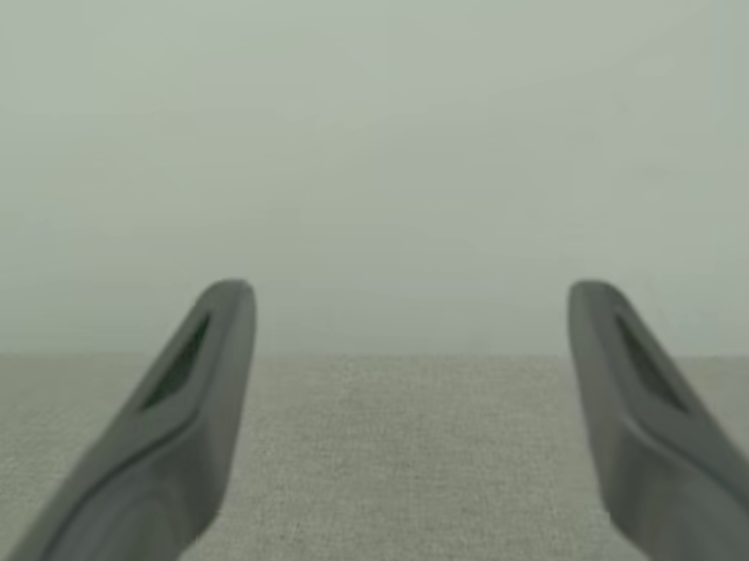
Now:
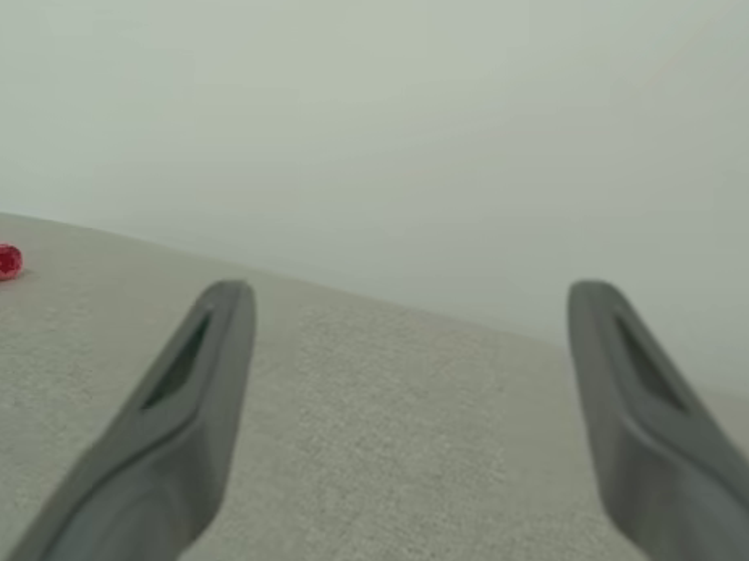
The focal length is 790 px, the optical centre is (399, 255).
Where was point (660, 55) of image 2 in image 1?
[207, 79]
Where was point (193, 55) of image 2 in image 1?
out of view
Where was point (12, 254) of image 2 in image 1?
out of view
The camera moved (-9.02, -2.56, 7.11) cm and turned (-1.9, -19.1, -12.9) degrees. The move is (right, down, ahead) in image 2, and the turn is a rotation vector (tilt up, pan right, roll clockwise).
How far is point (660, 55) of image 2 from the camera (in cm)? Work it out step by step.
In image 1: (207, 79)
Lens distortion: small
With the camera's turn undone = (207, 79) rotated by (1.9, 19.1, 12.9) degrees = (518, 46)
Disparity in x = 518 - 660 = -142 px
Pixels from centre = 518 - 399 = 119 px
Depth = (focal length · move right - pixels from centre · move ahead) / disparity = (790 · (-9.02) - 119 · 7.11) / (-142) = (-7125.8 - 846.09) / (-142) = -7971.89 / (-142) = 56.1 cm
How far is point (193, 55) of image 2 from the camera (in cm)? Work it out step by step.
In image 1: out of view, so can't triangulate
Depth ≈ 74.8 cm
